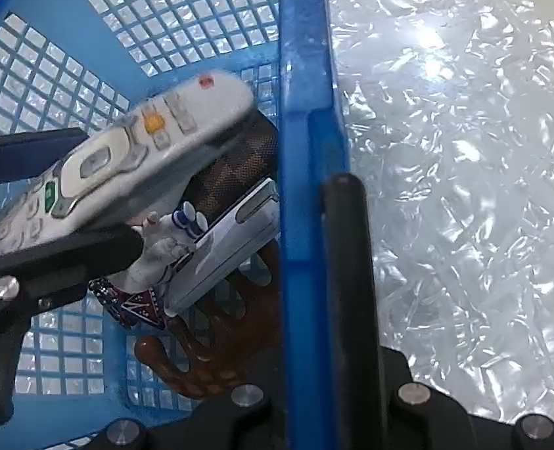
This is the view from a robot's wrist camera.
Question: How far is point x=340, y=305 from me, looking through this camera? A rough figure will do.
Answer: 6 centimeters, roughly.

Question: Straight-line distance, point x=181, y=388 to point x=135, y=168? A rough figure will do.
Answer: About 12 centimeters apart.

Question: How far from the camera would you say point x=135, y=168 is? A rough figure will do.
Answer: It's about 12 centimeters away.

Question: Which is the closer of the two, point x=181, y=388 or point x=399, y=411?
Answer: It's point x=399, y=411.

